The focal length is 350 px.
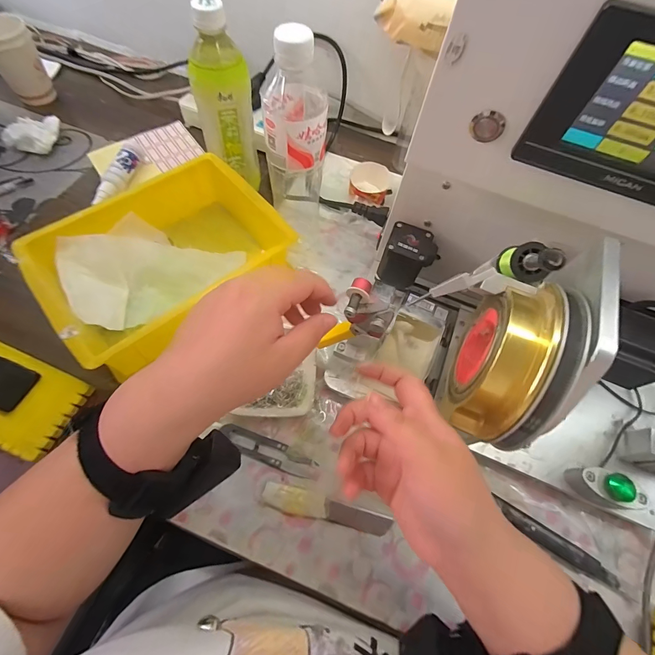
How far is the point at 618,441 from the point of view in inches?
14.18

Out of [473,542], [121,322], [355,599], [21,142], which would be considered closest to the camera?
[473,542]

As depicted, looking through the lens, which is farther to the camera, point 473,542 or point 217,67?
point 217,67

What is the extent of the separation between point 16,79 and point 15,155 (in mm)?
134

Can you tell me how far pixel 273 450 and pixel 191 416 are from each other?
168 mm

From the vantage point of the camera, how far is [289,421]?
0.367 meters

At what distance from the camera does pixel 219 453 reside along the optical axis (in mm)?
267

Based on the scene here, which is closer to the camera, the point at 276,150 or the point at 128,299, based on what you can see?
the point at 276,150

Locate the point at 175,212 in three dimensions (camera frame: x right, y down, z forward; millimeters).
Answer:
(-199, -151, 446)

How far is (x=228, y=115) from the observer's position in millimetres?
376

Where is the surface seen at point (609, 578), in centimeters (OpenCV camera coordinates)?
(25.5, 22.6, 33.2)

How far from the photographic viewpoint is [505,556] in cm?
19.5

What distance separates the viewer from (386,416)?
210mm

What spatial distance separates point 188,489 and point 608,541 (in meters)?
0.383

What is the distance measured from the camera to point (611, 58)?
0.564 feet

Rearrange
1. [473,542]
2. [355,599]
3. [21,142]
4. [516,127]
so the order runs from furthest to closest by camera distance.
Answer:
[21,142], [355,599], [516,127], [473,542]

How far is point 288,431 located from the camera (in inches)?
14.38

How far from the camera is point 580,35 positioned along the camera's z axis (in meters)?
0.172

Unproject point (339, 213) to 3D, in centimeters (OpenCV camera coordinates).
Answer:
(1.7, -16.2, 48.5)

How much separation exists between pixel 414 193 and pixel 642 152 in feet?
0.550

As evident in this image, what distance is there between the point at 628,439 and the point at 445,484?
28.7cm

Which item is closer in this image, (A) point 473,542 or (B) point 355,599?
(A) point 473,542

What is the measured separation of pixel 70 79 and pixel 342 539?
818 millimetres
